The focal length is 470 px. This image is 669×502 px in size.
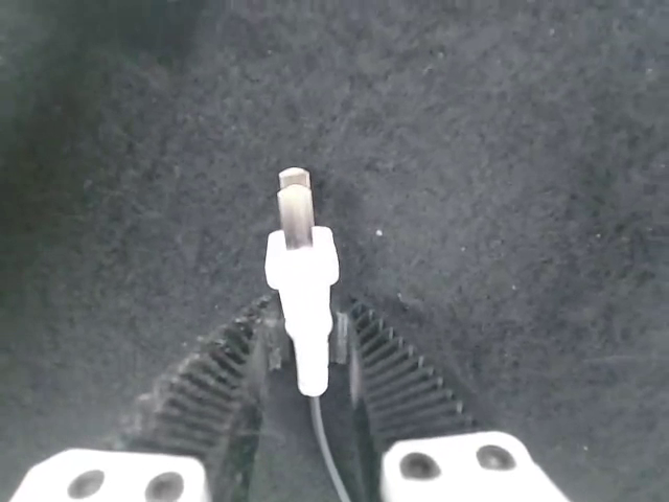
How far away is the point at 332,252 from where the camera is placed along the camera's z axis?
107mm

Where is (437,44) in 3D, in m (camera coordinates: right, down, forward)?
(0.024, -0.044, 0.104)

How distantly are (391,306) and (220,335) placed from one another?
0.043 metres

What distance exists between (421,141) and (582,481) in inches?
4.30

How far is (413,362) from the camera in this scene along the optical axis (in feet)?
0.319

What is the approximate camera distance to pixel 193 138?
108mm

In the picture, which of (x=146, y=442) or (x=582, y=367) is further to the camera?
(x=582, y=367)

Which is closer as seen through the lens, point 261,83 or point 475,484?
point 475,484

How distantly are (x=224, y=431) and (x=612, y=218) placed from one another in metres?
0.101

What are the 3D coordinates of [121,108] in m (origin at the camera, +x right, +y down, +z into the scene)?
(-0.046, -0.030, 0.106)

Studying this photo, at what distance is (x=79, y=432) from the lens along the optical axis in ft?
0.421

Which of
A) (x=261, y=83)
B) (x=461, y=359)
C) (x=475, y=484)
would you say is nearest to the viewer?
(x=475, y=484)

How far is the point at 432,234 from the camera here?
116 millimetres

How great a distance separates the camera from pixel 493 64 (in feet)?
0.346

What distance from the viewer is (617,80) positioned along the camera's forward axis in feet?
0.351

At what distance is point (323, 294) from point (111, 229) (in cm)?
5.3

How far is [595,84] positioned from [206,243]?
9.7cm

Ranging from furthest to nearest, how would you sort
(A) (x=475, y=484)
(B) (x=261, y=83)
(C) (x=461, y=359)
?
(C) (x=461, y=359) > (B) (x=261, y=83) > (A) (x=475, y=484)

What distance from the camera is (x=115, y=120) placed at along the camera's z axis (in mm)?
106

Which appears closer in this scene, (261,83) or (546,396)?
(261,83)

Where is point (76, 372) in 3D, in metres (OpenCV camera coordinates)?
(-0.065, 0.033, 0.123)

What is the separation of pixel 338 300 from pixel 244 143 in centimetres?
4.4

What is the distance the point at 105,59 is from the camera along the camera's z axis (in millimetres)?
103
